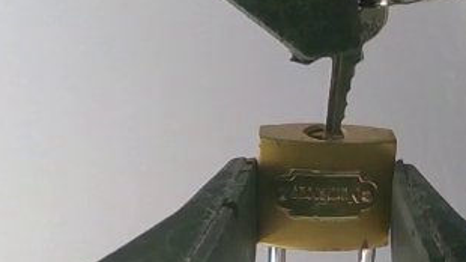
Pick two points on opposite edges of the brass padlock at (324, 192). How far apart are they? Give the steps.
Physical size ≈ 2.5 cm
Opposite edges: (322, 250), (327, 139)
Size in pixels = sqrt((327 - 322)^2 + (250 - 139)^2) = 111 px
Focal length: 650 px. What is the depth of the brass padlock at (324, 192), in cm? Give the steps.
Distance from the camera = focal length * physical size / size in pixels = 650 * 2.5 / 111 = 14.6 cm
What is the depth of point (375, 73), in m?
0.762
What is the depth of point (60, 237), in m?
0.668
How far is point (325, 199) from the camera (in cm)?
13.8
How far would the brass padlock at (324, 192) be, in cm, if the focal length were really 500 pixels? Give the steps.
Distance from the camera = focal length * physical size / size in pixels = 500 * 2.5 / 111 = 11.3 cm
